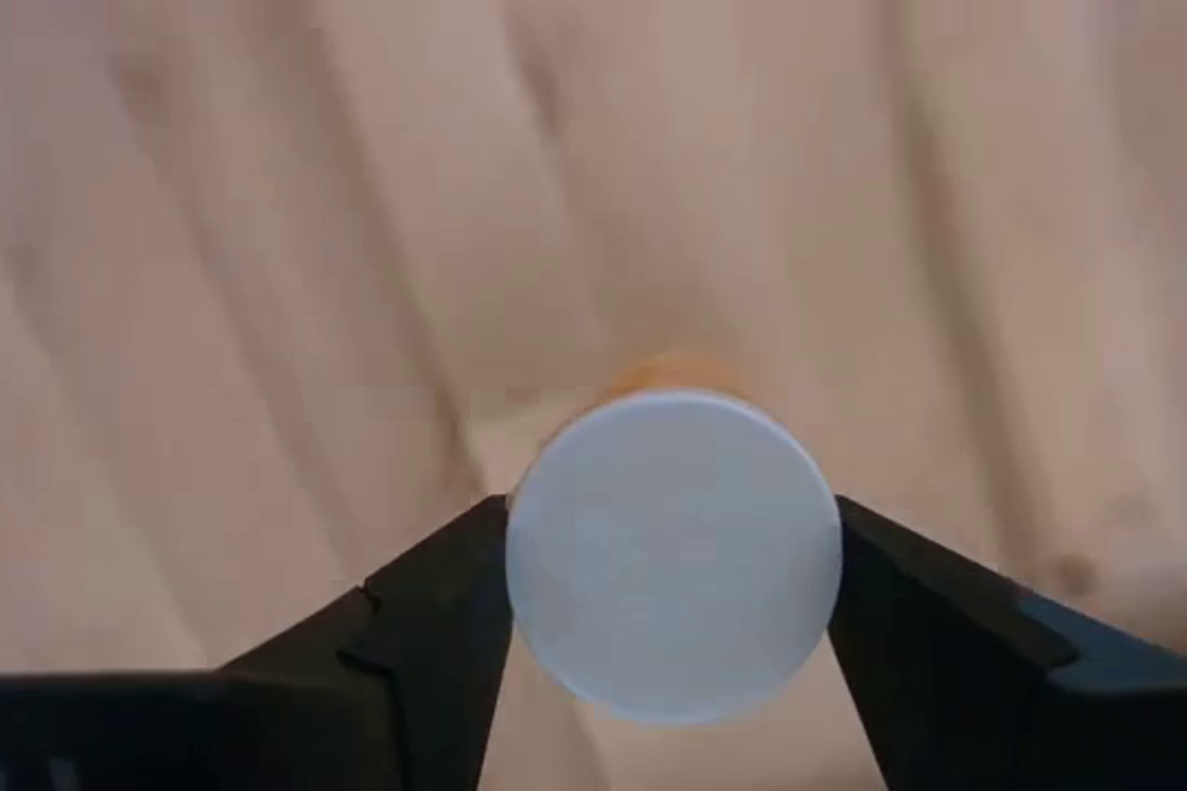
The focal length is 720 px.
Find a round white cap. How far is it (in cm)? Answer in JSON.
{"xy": [671, 515], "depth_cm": 8.8}
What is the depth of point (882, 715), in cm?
8.4
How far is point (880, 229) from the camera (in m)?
0.178
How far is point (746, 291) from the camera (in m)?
0.179
